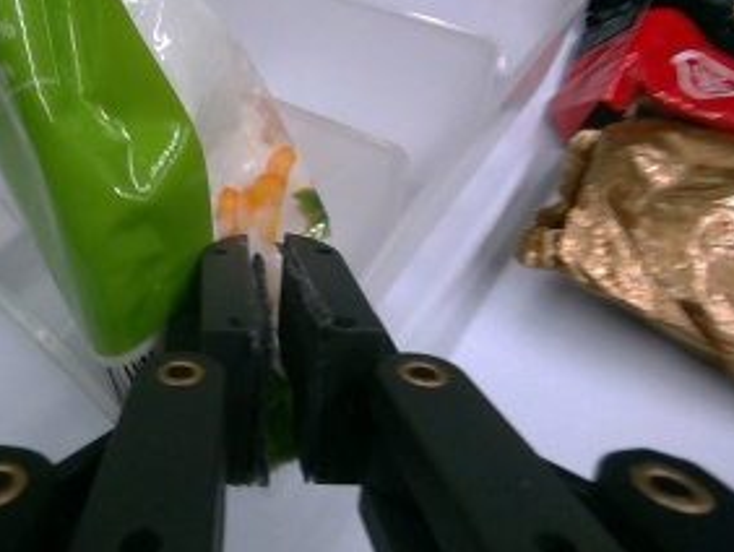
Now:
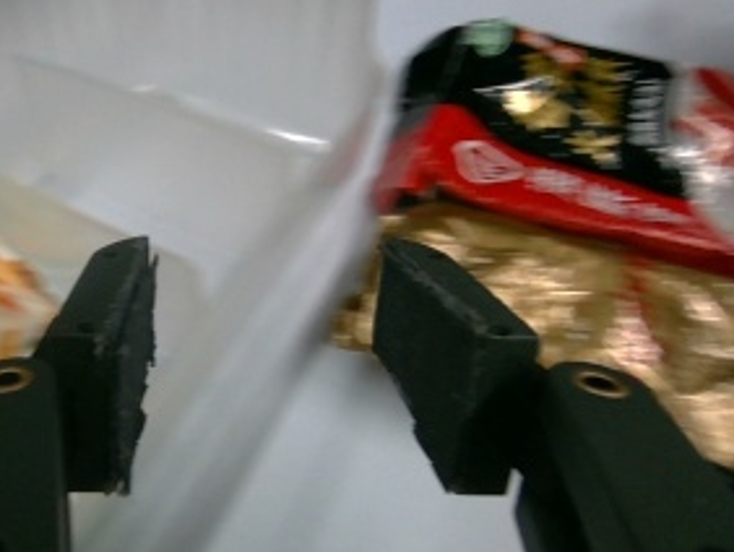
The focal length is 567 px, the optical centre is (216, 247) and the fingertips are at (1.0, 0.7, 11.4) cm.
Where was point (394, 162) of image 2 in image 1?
[580, 80]
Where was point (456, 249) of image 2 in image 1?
[672, 168]
